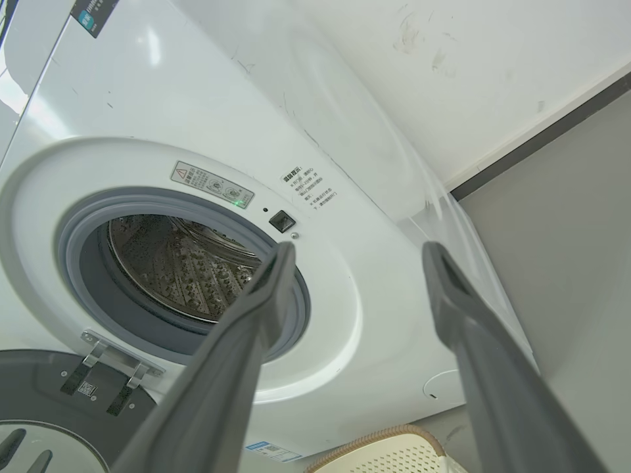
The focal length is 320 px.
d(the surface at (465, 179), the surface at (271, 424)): 31.2 inches
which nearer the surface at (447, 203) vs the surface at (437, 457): the surface at (437, 457)
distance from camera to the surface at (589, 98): 28.1 inches
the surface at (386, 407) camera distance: 22.0 inches
